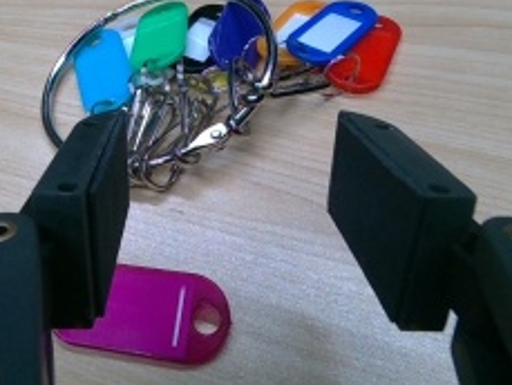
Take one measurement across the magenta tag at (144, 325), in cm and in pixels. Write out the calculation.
Actual size ≈ 2.1 cm
Edge pixels: (139, 356), (155, 270)
Size in the image = √((155 − 139)² + (356 − 270)²) = 87 px
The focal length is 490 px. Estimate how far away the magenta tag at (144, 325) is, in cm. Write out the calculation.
Depth = focal length × actual size ÷ size in the image = 490 × 2.1 ÷ 87 = 11.8 cm
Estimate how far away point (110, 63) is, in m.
0.185
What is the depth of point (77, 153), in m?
0.086
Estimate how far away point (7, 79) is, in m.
0.196
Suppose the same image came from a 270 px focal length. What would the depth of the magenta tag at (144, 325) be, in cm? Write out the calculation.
Depth = focal length × actual size ÷ size in the image = 270 × 2.1 ÷ 87 = 6.5 cm
